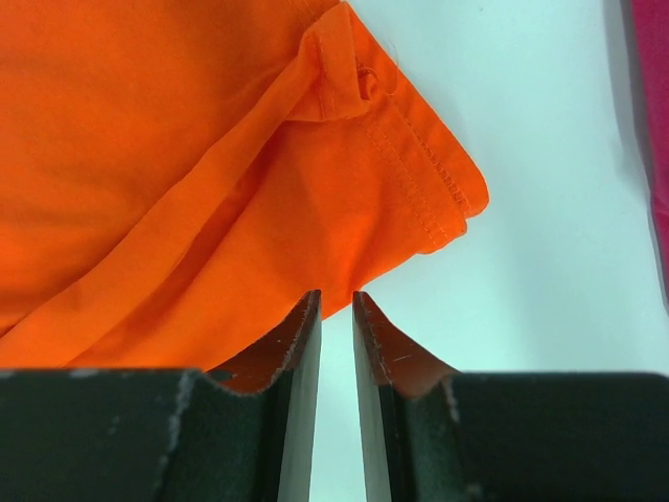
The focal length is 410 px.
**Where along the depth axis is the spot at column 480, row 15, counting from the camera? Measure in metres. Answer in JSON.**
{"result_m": 0.178}

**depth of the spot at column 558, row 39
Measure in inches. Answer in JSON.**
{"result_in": 7.1}

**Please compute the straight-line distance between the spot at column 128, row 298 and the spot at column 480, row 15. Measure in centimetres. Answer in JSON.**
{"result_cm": 21.2}

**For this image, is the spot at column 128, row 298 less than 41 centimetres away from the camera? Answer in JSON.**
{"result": true}

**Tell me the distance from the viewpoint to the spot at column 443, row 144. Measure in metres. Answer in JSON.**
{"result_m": 0.184}

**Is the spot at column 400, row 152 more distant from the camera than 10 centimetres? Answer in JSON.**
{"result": true}

